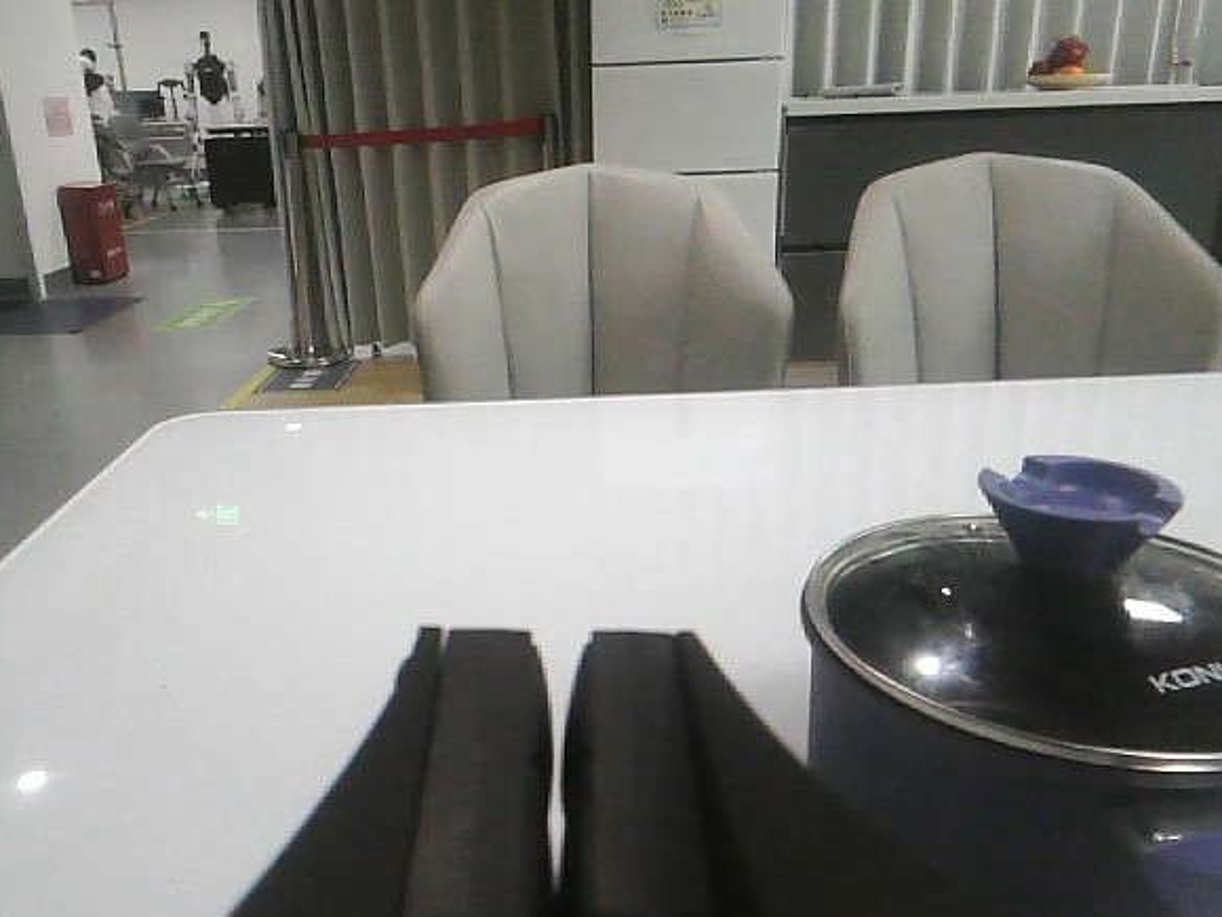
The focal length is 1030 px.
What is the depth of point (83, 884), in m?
0.38
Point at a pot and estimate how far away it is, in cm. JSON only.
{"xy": [1039, 770], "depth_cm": 28.4}
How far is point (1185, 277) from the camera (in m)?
1.26
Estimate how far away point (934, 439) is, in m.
0.80
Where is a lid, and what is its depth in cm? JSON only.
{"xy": [1105, 673], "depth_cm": 30.1}
